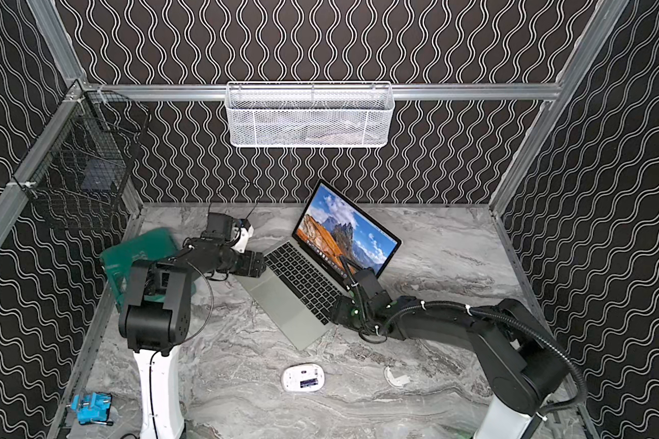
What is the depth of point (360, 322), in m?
0.810
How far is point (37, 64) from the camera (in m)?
0.815
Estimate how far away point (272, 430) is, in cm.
81.3
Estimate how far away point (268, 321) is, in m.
0.977
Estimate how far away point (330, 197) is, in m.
1.034
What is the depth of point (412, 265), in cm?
108.5
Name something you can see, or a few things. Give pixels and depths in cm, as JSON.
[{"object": "white wire mesh basket", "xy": [272, 114], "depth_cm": 104.0}, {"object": "black wire basket", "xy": [89, 161], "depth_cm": 100.4}]
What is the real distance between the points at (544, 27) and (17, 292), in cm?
125.9
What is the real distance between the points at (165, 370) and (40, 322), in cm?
40.7
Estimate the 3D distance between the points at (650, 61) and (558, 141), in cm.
28.5
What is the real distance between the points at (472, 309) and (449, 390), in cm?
40.7
